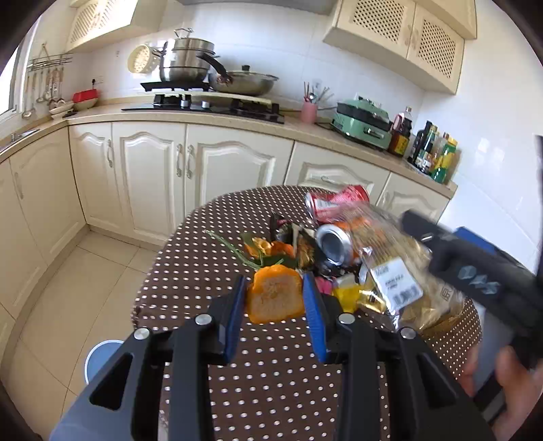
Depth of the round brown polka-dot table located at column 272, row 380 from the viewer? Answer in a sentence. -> The estimated depth of the round brown polka-dot table located at column 272, row 380 from the camera is 0.146 m.
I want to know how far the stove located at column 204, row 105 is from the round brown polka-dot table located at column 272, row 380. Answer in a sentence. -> From the stove located at column 204, row 105 to the round brown polka-dot table located at column 272, row 380 it is 0.894 m.
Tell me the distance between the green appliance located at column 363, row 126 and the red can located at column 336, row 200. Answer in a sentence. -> Going straight from the green appliance located at column 363, row 126 to the red can located at column 336, row 200 covers 0.628 m.
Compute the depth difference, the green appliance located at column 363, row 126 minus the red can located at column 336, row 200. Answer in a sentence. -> In this image, the green appliance located at column 363, row 126 is behind the red can located at column 336, row 200 by roughly 0.414 m.
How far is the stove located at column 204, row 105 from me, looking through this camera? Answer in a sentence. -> The camera is separated from the stove located at column 204, row 105 by 0.716 m.
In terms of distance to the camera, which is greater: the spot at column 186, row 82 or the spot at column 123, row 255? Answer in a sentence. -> Between the spot at column 186, row 82 and the spot at column 123, row 255, the greater distance from the camera belongs to the spot at column 123, row 255.
